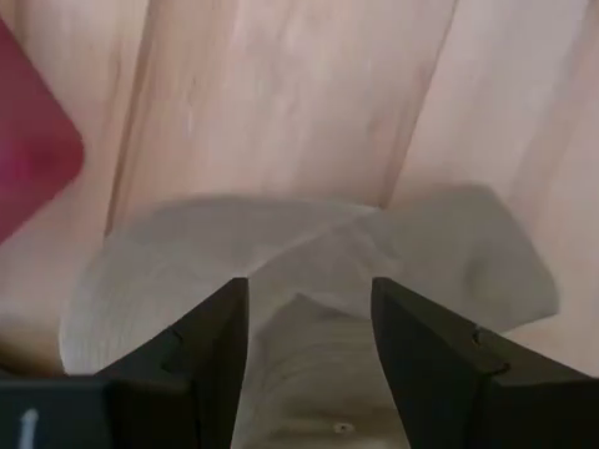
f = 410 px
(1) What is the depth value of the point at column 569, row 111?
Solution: 6.9 inches
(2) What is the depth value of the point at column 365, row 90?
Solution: 7.3 inches
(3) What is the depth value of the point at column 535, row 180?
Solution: 7.1 inches
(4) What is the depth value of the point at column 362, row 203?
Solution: 7.6 inches
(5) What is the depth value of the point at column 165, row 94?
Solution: 7.8 inches
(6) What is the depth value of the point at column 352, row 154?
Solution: 7.5 inches
